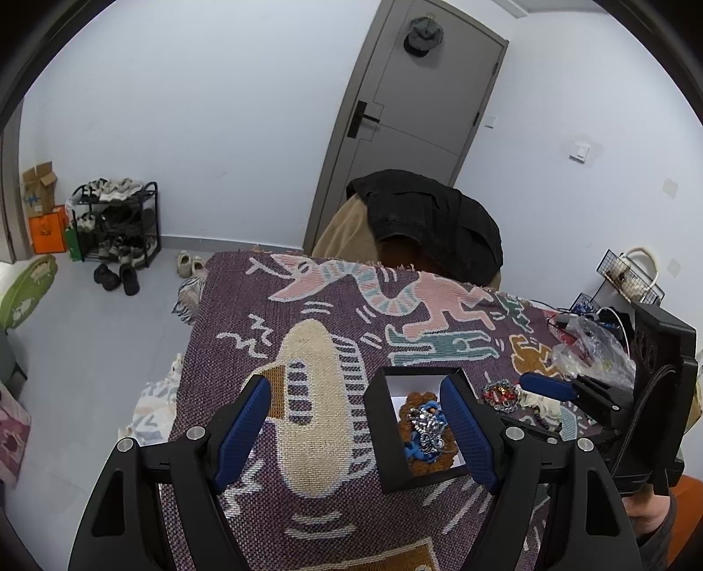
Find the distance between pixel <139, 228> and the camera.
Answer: Depth: 1.158 meters.
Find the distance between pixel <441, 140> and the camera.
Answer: Depth: 1.430 meters.
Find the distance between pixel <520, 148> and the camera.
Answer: Depth: 1.073 meters.
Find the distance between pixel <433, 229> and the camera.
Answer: Depth: 0.682 meters.
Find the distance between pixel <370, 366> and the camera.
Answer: Depth: 0.328 meters.
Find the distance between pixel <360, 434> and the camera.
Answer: Depth: 0.253 meters.
